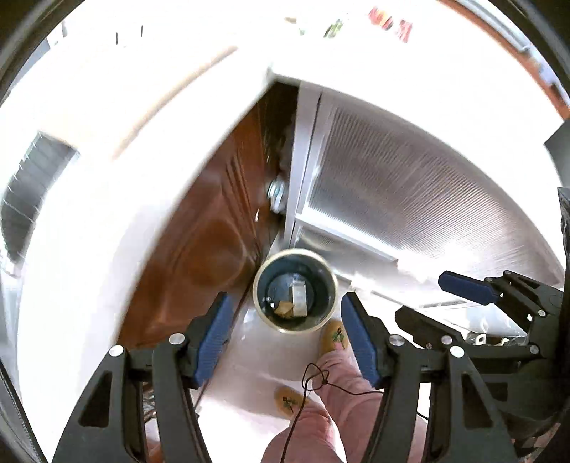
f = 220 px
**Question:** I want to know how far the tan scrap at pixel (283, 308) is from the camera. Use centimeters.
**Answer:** About 71.4 centimeters

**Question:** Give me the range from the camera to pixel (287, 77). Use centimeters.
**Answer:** About 15.0 centimeters

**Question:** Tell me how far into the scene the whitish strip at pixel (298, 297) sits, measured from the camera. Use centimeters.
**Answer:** About 72.3 centimeters

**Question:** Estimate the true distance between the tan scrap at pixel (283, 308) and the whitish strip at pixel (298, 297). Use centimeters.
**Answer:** About 6.2 centimeters

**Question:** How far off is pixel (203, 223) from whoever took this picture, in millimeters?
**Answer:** About 230 millimeters

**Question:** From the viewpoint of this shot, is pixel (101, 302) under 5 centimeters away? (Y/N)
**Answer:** N

